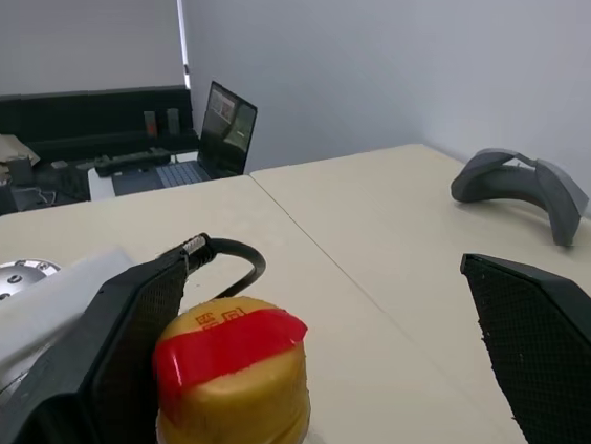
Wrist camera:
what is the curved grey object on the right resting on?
the pale table
hey which is further back, the spot at 212,111 or the spot at 424,340
the spot at 212,111
Can you estimate how far the yellow-orange cap located at 231,398 is from the spot at 424,340? In centimeters, please.
34.4 centimeters
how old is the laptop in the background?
can't tell from the photo
Range to the yellow-orange cap located at 231,398? In centimeters, please.
6.8 centimeters
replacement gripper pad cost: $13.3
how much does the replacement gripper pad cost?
the replacement gripper pad costs $13.3.
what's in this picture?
a gripper's dark fingers reach over a pale table with a yellow and red object between them, a curved grey object off to the right and an open laptop in the background.
